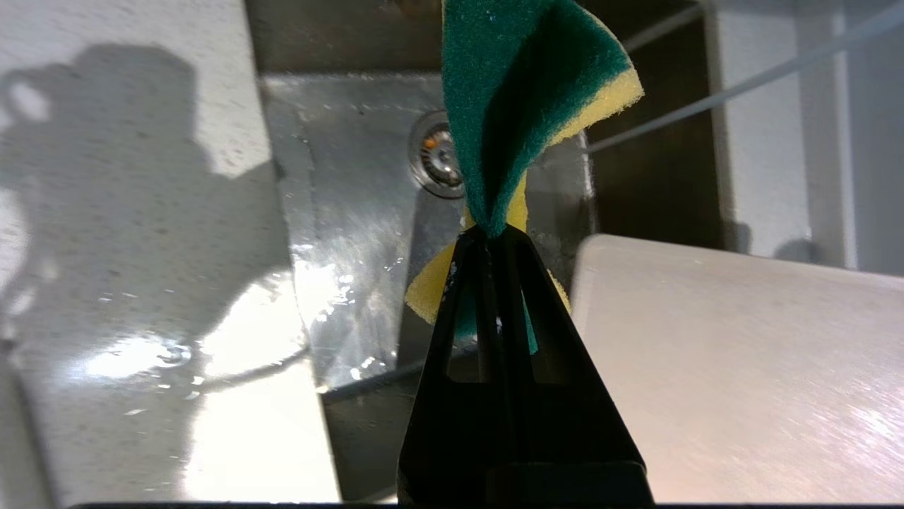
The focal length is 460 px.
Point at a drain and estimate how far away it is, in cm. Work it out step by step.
Location: (431, 158)
Endpoints: (423, 116), (442, 196)
Size in the image = √((442 - 423)² + (196 - 116)²) = 82 px
Physical size ≈ 10.8 cm
Depth = focal length · physical size / size in the image = 460 · 10.8 / 82 = 60.6 cm
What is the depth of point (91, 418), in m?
0.268
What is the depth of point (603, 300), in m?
0.304
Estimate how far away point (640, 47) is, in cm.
61.1
